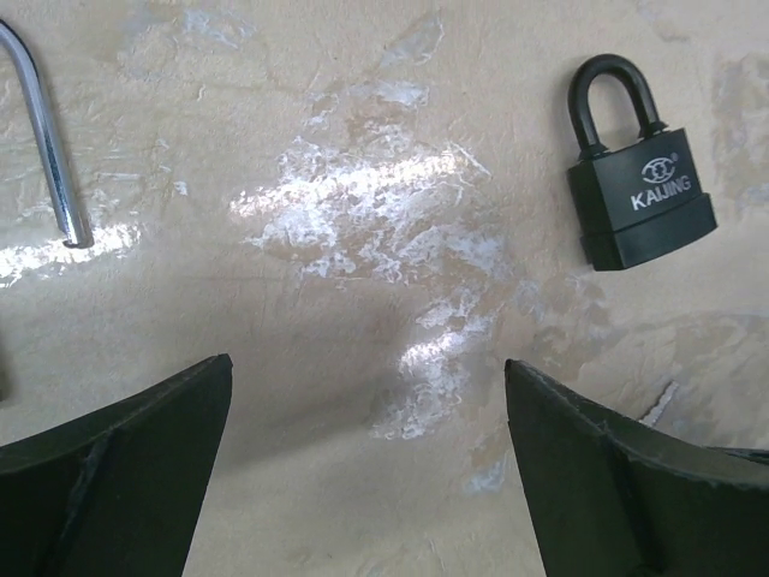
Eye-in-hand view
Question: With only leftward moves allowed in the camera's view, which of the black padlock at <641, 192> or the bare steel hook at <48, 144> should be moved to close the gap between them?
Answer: the black padlock

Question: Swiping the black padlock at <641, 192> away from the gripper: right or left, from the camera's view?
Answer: right

